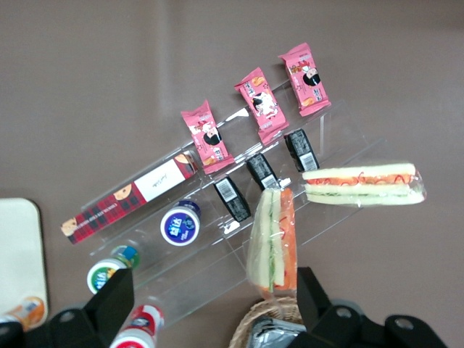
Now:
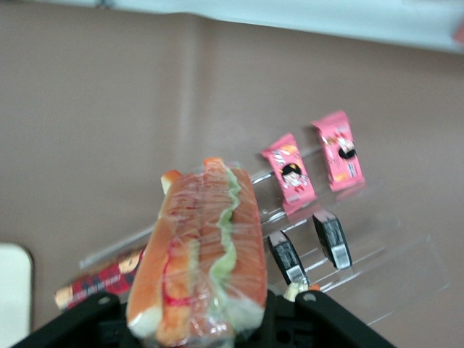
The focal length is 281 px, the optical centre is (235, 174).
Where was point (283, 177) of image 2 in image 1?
[255, 106]
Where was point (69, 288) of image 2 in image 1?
[73, 219]
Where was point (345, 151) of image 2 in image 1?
[309, 76]
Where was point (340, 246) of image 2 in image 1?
[307, 154]
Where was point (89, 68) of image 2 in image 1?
[69, 28]
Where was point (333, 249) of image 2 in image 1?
[301, 157]
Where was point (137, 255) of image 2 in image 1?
[129, 184]
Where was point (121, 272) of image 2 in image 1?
[117, 199]
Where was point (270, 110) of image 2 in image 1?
[240, 52]
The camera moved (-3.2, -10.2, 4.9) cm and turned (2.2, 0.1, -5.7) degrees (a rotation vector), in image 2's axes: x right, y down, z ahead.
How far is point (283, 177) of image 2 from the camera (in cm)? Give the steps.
In image 1: (255, 106)
Lens distortion: small
Without the rotation = (255, 106) rotated by (-2.2, -0.1, 5.7) degrees = (260, 120)
Parallax in y = 120 − 177 = -57 px
Pixels from centre = 120 − 174 = -54 px
Depth = (focal length × move down − pixels from centre × move ahead) / parallax = (281 × (-10.2) − (-54) × 4.9) / (-57) = (-2866.2 − (-264.6)) / (-57) = -2601.6 / (-57) = 45.6 cm
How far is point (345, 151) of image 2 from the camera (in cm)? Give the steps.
In image 1: (309, 76)
Lens distortion: small
Without the rotation = (309, 76) rotated by (-2.2, -0.1, 5.7) degrees = (316, 96)
Parallax in y = 96 − 151 = -55 px
Pixels from centre = 96 − 174 = -78 px
Depth = (focal length × move down − pixels from centre × move ahead) / parallax = (281 × (-10.2) − (-78) × 4.9) / (-55) = (-2866.2 − (-382.2)) / (-55) = -2484 / (-55) = 45.2 cm
